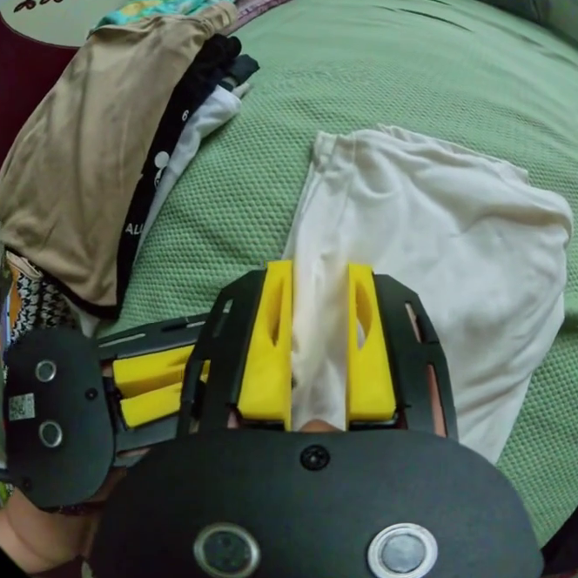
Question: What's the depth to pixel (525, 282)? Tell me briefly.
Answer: Along the camera's viewing axis, pixel (525, 282) is 0.147 meters out.

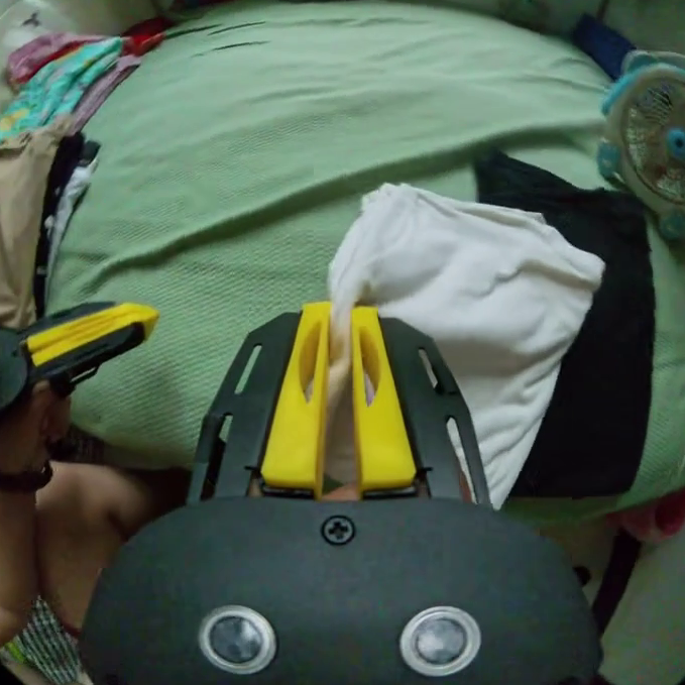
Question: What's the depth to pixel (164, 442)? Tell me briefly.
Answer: Along the camera's viewing axis, pixel (164, 442) is 0.300 meters out.

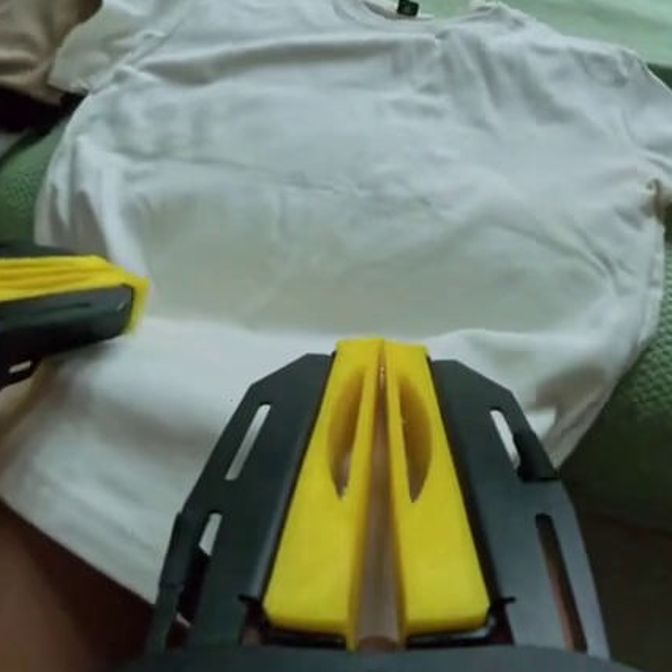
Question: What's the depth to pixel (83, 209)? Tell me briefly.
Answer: Along the camera's viewing axis, pixel (83, 209) is 0.335 meters out.

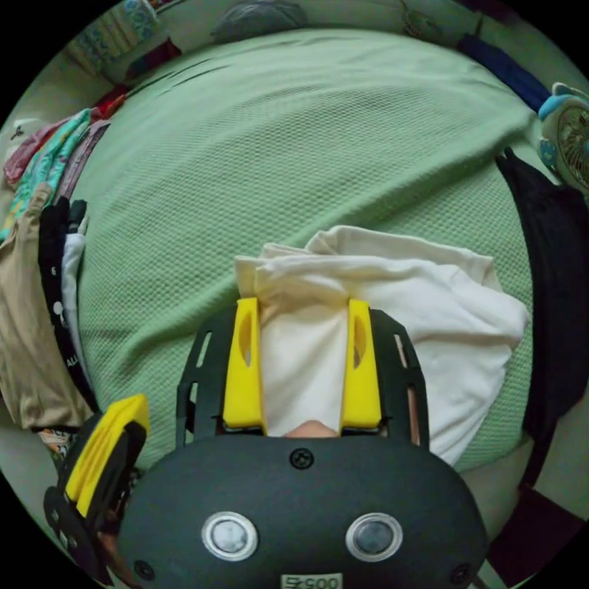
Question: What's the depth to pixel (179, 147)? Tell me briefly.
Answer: Along the camera's viewing axis, pixel (179, 147) is 0.250 meters out.

